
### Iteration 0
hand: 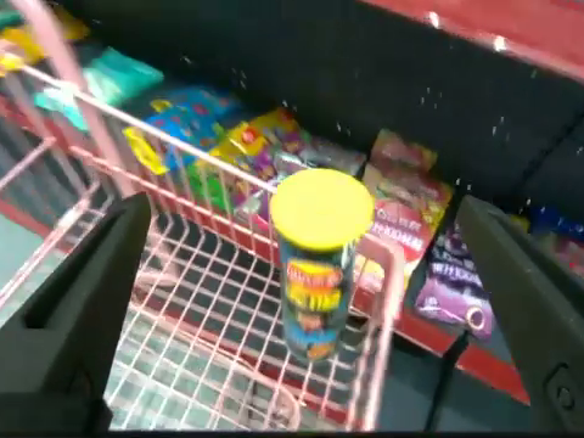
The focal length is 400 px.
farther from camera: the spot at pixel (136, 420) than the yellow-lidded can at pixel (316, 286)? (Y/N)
Y
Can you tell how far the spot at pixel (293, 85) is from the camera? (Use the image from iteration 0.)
74.6 cm
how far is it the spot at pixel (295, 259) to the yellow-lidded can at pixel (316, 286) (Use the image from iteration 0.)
3.4 cm

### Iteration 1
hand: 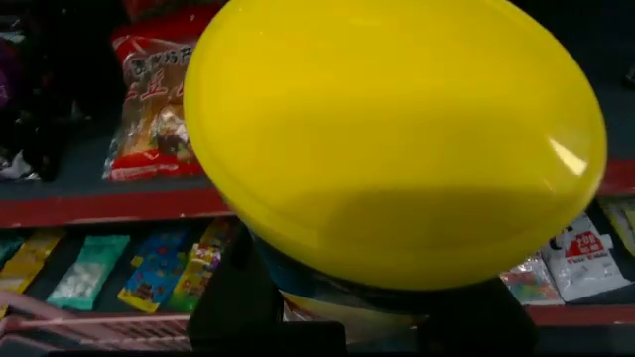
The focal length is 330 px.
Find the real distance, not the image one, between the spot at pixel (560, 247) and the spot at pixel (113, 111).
95.2 cm

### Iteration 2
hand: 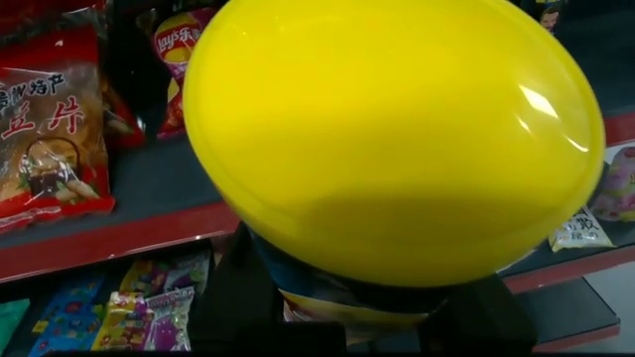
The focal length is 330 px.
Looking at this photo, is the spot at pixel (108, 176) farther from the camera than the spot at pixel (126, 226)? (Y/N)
Y
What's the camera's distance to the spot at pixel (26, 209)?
37.5 cm
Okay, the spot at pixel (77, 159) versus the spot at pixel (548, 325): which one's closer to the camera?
the spot at pixel (77, 159)

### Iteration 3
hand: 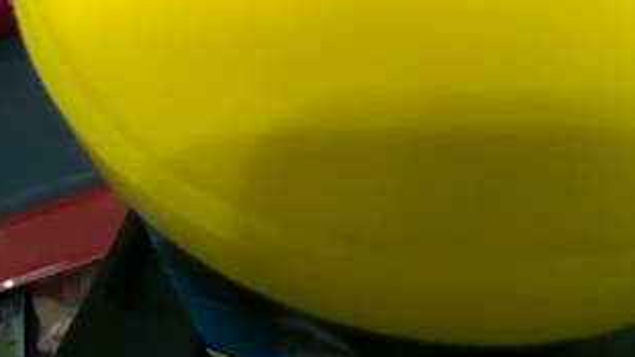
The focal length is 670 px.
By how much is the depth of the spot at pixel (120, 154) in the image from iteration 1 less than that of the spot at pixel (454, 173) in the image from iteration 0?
26.4 cm

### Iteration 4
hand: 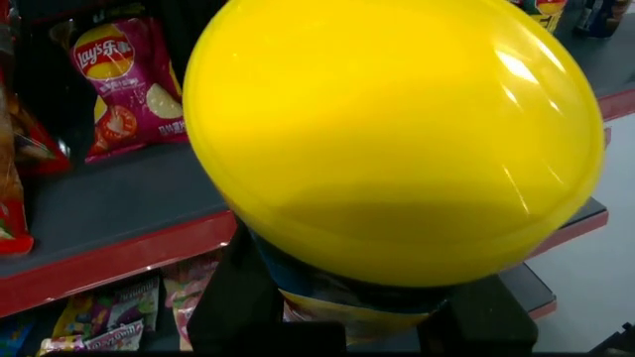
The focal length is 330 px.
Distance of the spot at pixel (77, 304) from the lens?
71.8 cm
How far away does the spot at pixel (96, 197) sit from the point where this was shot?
39.0 cm
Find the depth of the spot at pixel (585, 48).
58.3 cm
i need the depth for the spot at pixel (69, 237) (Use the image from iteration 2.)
36.6 cm
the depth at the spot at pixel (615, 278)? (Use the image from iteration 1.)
65.6 cm
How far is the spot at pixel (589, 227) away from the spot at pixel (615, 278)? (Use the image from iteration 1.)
10.8 cm
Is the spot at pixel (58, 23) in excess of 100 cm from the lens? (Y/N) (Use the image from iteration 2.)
N
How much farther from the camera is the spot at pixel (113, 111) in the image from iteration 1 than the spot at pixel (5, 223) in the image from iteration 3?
26.9 cm
